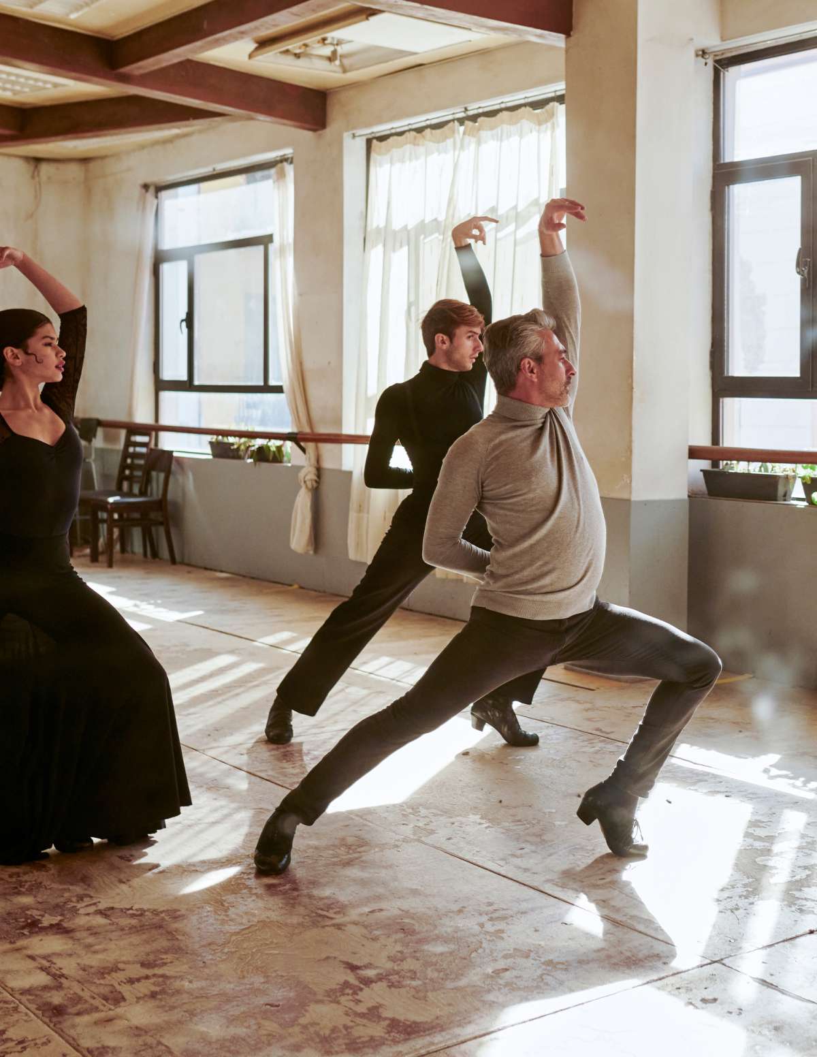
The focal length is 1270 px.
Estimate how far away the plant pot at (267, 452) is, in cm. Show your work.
Opposite edges: (249, 452), (285, 453)
Real span ≈ 24.9 cm
Span in the image = √((285 - 249)² + (453 - 452)²) = 36 px
Depth = focal length · real span / span in the image = 1270 · 24.9 / 36 = 878.4 cm
